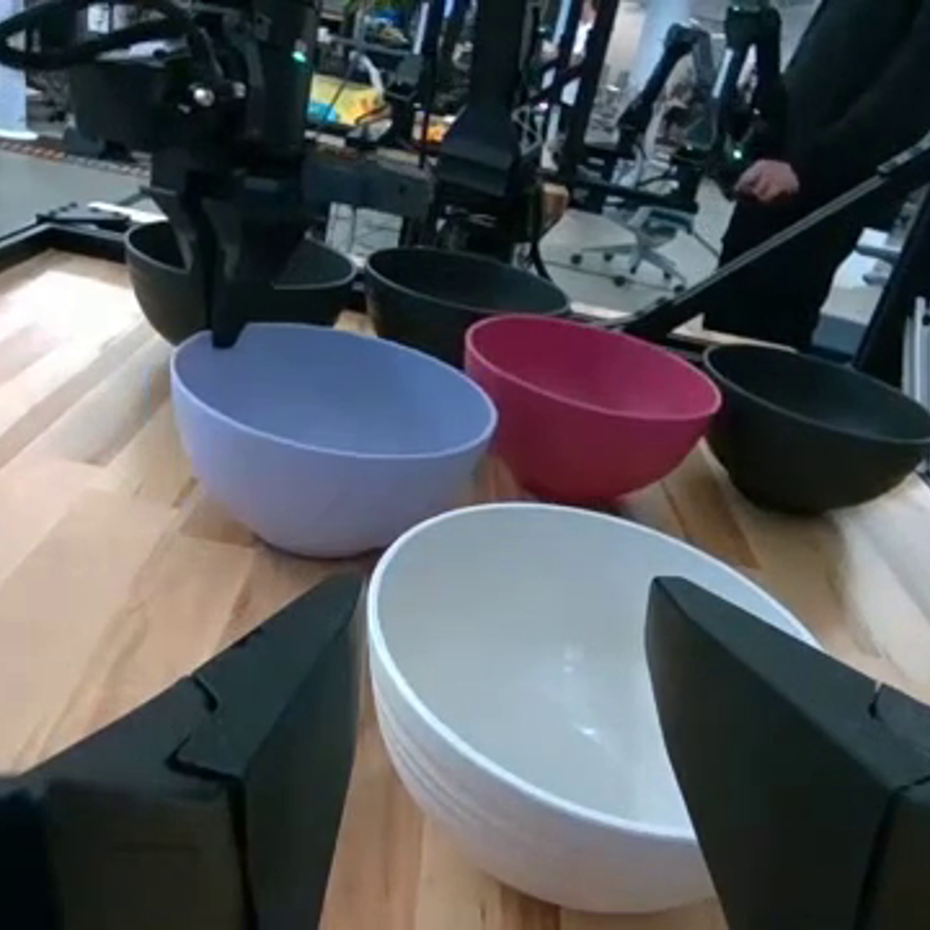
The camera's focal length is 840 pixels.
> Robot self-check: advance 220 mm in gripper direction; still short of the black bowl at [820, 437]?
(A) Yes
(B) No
A
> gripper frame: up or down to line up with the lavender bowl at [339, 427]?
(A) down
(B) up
A
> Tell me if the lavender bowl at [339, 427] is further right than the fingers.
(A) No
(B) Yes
A
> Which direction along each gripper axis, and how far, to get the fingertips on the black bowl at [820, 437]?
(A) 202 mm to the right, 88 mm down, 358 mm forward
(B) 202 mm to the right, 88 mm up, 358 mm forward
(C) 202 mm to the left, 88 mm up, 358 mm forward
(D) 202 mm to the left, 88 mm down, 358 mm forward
A
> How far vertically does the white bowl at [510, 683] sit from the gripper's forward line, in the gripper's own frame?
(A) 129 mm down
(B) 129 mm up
A
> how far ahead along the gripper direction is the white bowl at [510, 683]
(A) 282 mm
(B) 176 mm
B
